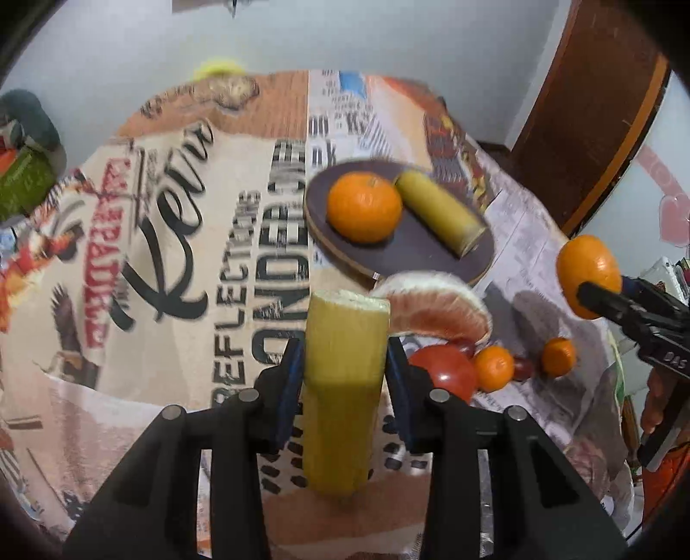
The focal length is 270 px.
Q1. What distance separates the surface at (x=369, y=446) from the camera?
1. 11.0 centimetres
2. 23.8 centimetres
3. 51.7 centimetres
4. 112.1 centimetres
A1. 1. 11.0 centimetres

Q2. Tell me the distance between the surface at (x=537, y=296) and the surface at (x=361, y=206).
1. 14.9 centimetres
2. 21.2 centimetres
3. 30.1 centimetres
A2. 2. 21.2 centimetres

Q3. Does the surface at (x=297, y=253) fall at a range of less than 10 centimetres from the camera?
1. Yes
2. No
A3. 2. No

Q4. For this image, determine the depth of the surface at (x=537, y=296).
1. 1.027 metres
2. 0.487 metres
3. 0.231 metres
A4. 3. 0.231 metres

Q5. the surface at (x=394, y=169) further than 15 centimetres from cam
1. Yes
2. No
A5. 1. Yes

